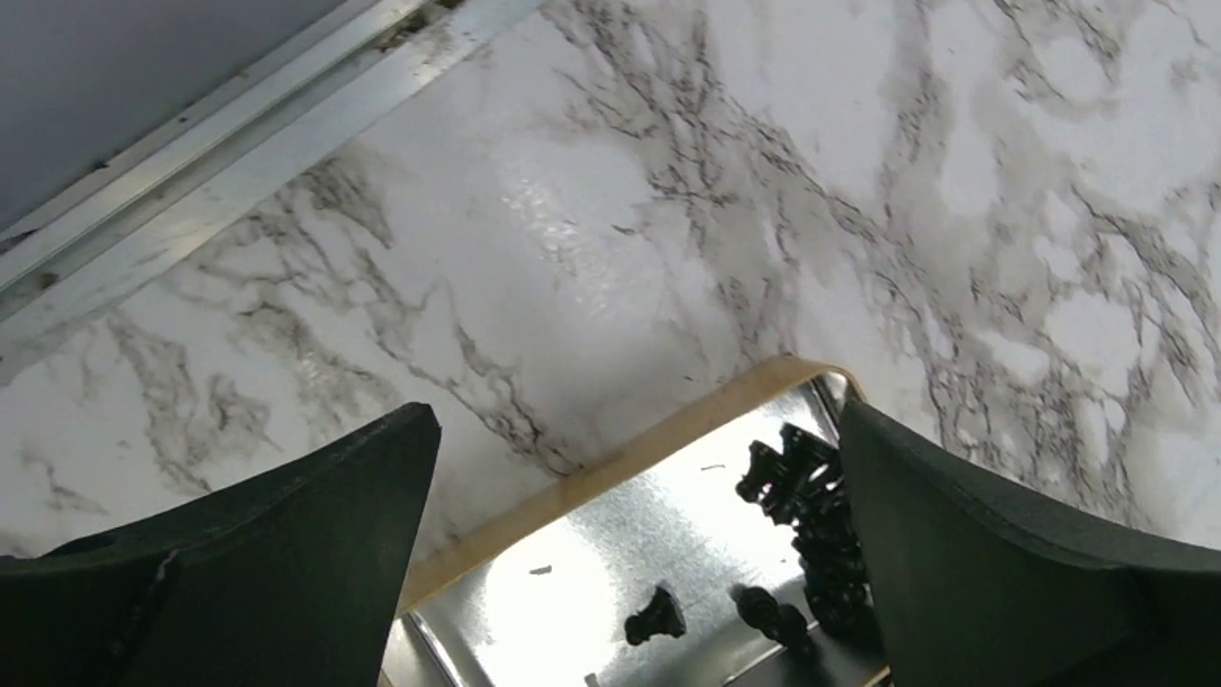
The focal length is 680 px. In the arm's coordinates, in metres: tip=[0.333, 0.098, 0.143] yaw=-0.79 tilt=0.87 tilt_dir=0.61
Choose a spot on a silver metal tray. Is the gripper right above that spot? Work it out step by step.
Silver metal tray: pixel (513, 637)
Where the gripper would land: (585, 373)
Gap right in the picture: about -0.029 m
Gap up in the picture: about -0.106 m
Picture right, in the arm's axes = (cos(yaw), sin(yaw)) = (cos(-0.79), sin(-0.79)) = (0.704, -0.710)
Picture up, in the arm's axes = (-sin(yaw), cos(yaw)) = (0.710, 0.704)
Move = gap right * picture right + gap up * picture up = -0.029 * (0.704, -0.710) + (-0.106) * (0.710, 0.704) = (-0.096, -0.054) m
Target = tip + move = (0.333, 0.098) + (-0.096, -0.054) = (0.237, 0.044) m
Distance to move = sqrt((-0.096)^2 + (-0.054)^2) = 0.110 m
Lined up (within 0.02 m)? 0.110 >= 0.02, so no
